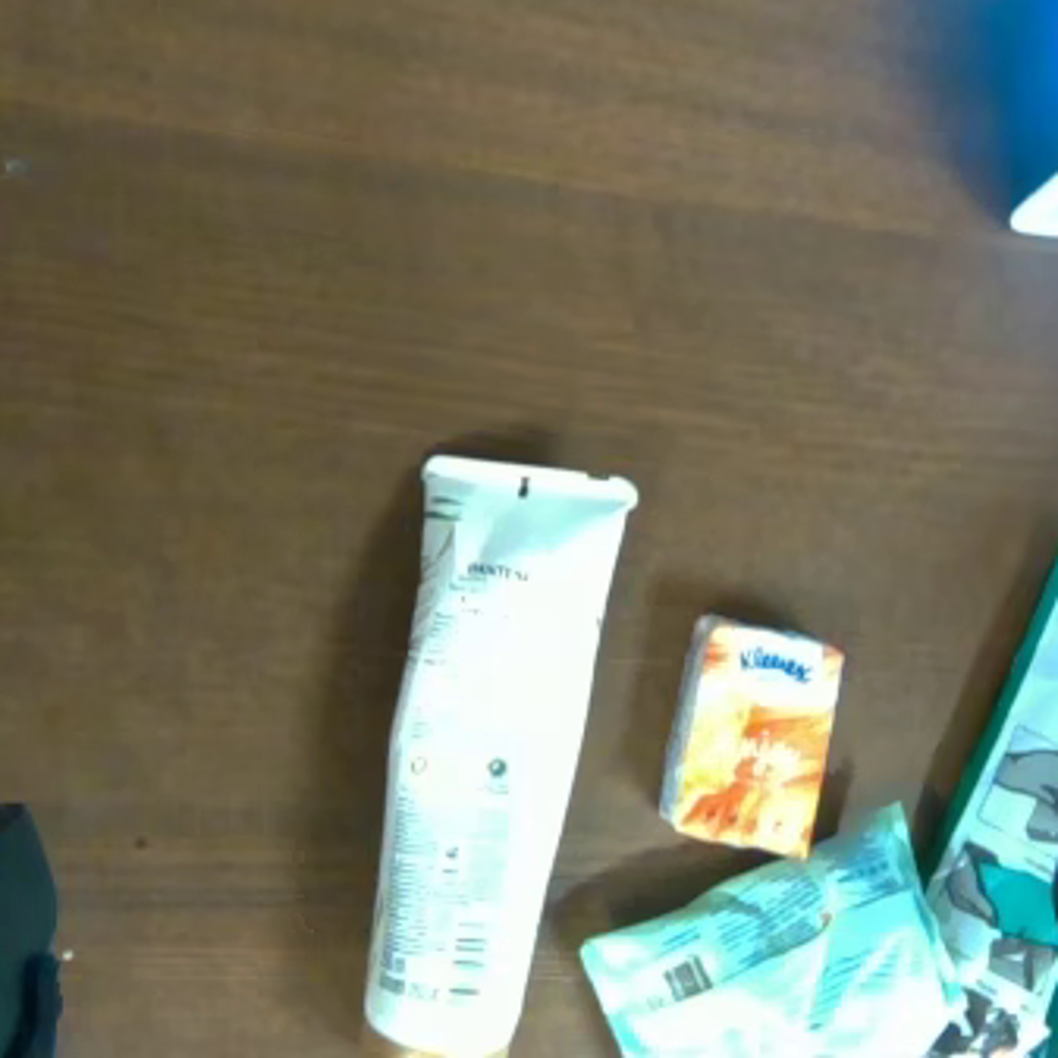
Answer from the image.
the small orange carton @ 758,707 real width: 0.054 m.
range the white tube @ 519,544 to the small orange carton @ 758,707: 0.102 m.
